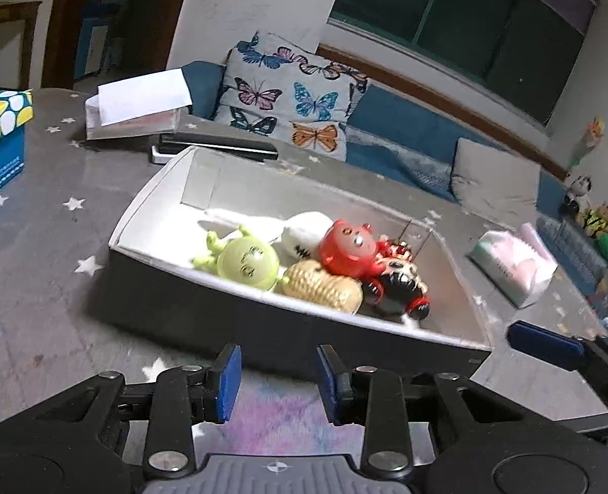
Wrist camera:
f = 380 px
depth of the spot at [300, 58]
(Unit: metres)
1.65 m
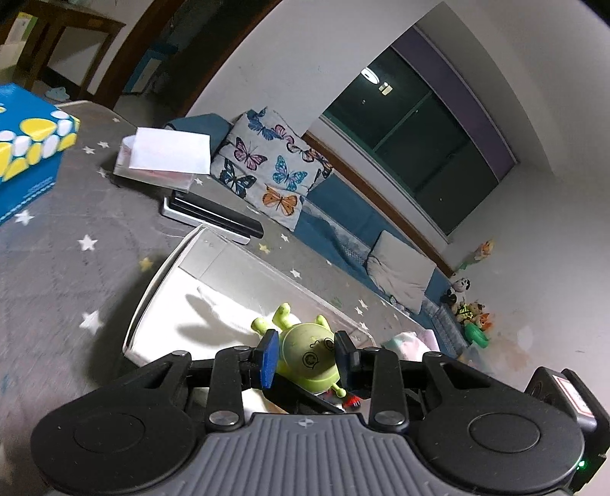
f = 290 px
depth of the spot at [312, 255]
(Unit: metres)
0.65 m
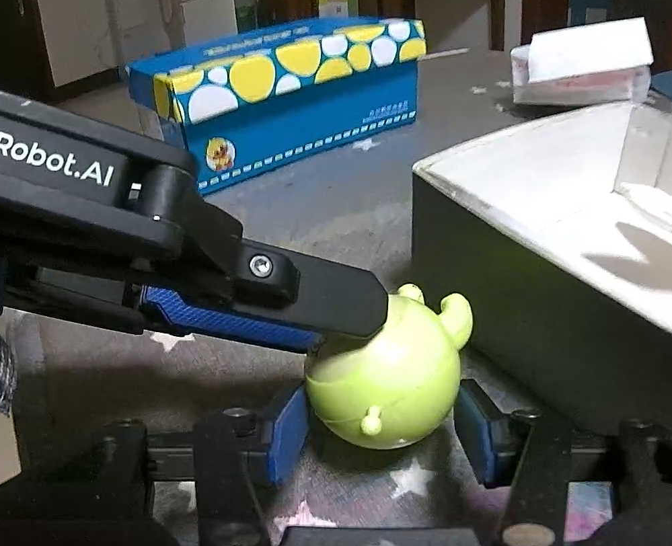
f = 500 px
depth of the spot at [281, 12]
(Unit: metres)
3.87 m
